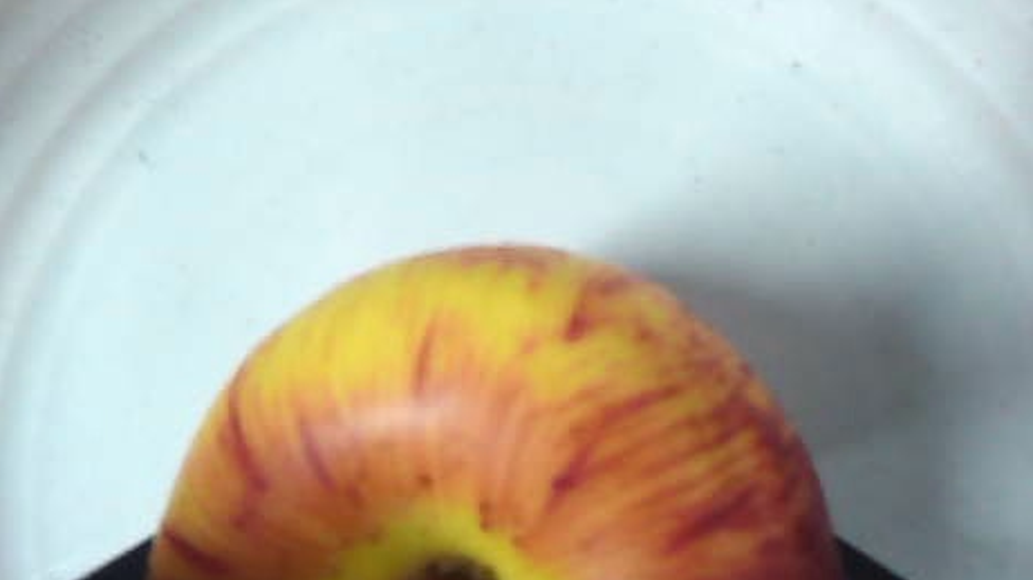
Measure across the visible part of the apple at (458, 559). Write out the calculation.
Physical size ≈ 6.3 cm
Edge pixels: (151, 559), (836, 559)
Apparent size = 836 - 151 = 685 px
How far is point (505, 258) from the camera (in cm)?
9.3
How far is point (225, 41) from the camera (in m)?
0.156
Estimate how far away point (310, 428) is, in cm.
8.6
